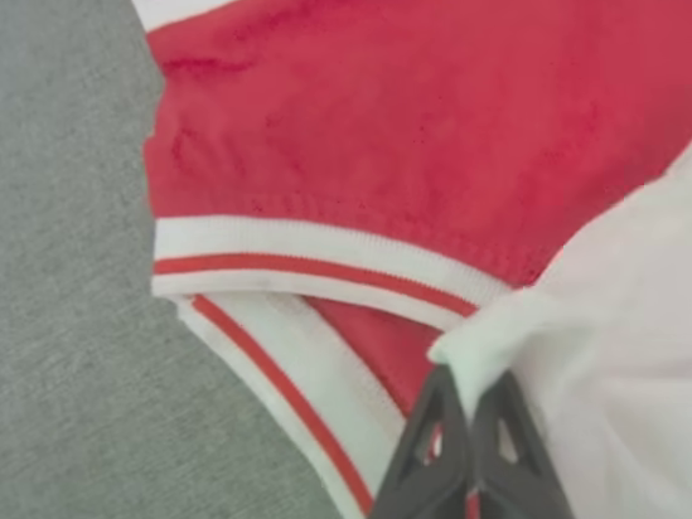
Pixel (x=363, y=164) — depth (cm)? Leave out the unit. 14.4
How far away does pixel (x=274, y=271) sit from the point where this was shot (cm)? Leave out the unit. 14.0
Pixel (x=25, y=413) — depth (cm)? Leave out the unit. 17.0
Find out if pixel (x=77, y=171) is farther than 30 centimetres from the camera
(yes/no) No
